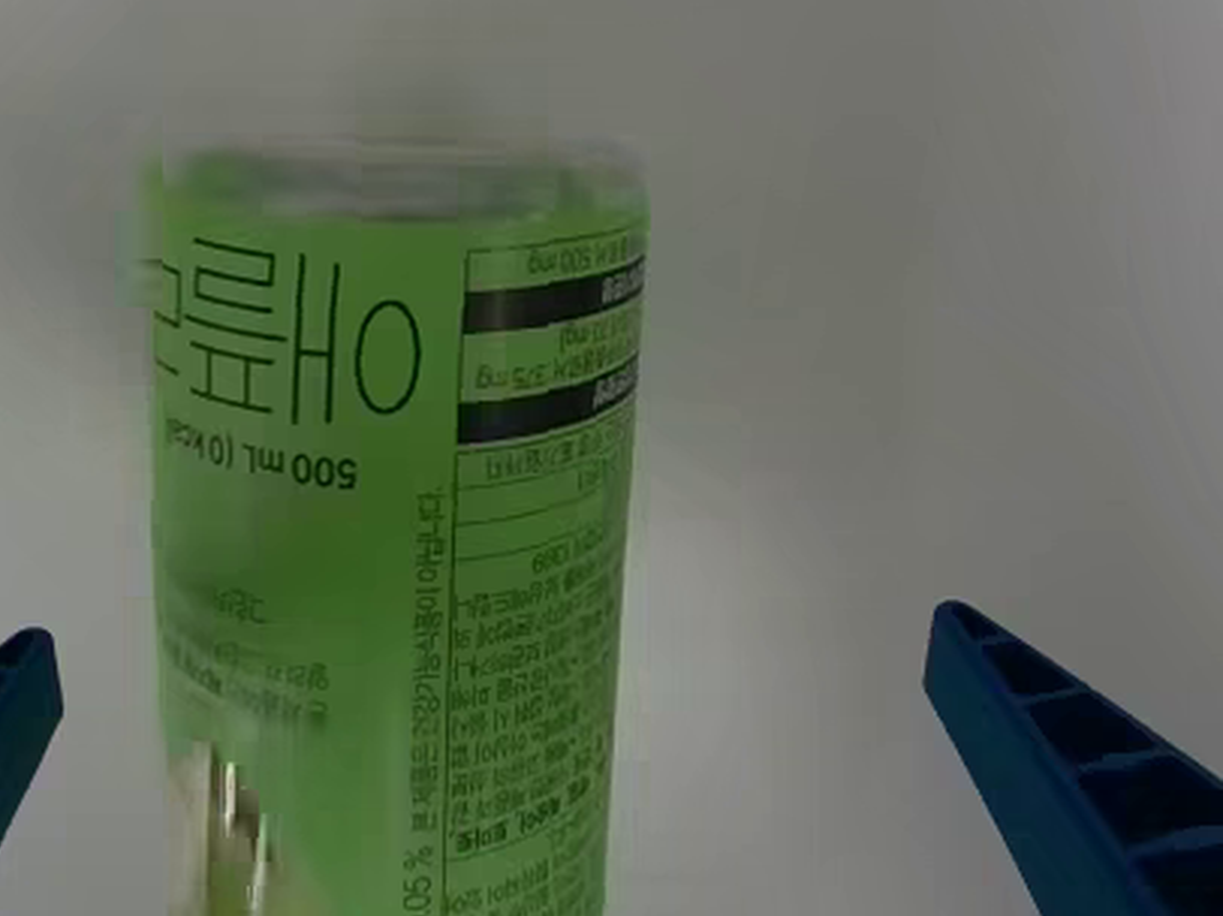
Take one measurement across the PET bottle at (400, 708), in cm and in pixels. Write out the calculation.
Real size: about 5.8 cm
Endpoints: (161, 708), (616, 708)
Size in pixels = 616 - 161 = 455 px
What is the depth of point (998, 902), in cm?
20.4
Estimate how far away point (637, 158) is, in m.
0.182
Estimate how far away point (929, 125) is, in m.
0.178
